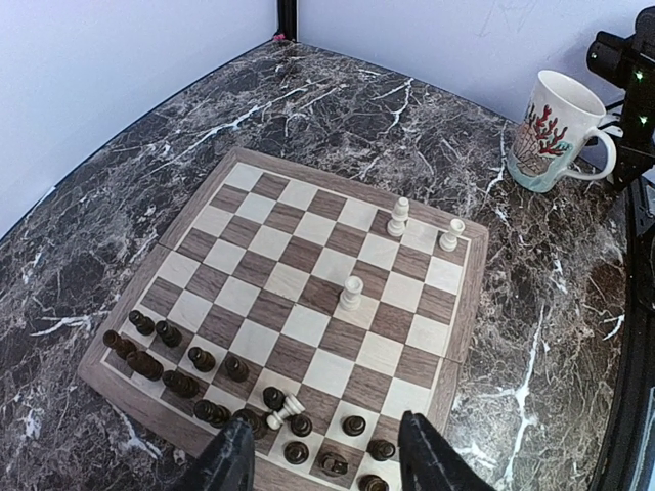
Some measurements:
**Question:** aim check on the chessboard at (308,219), tolerance 2 inches
[1] Yes
[2] No
**Answer:** [1] Yes

**Question:** Would the chessboard at (308,219) remain out ahead of the end effector after it moves 5 inches forward?
[1] Yes
[2] No
**Answer:** [1] Yes

